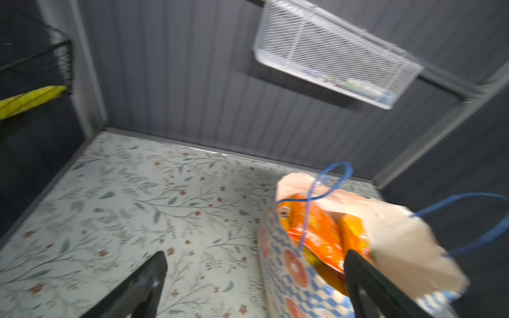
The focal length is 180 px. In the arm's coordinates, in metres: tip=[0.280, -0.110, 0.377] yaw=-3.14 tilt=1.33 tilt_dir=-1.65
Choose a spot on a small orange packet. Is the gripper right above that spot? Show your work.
Small orange packet: at (322, 242)
Going straight down, the gripper lands: below the image
Gap right in the image ≈ 0.168 m
Gap up in the image ≈ 0.099 m
Image right, in the arm's axes = (cos(yaw), sin(yaw)) = (cos(-3.14), sin(-3.14)) = (-1.000, -0.002)
Image up, in the arm's axes = (-sin(yaw), cos(yaw)) = (0.002, -1.000)
Move = gap right × image right + gap up × image up = 0.168 × (-1.000, -0.002) + 0.099 × (0.002, -1.000) = (-0.168, -0.099) m
Target = tip + move = (0.280, -0.110) + (-0.168, -0.099) = (0.112, -0.209) m
Distance to move = √((-0.168)² + (-0.099)²) = 0.195 m
Lined up (within 0.02 m)? 0.195 ≥ 0.02, so no
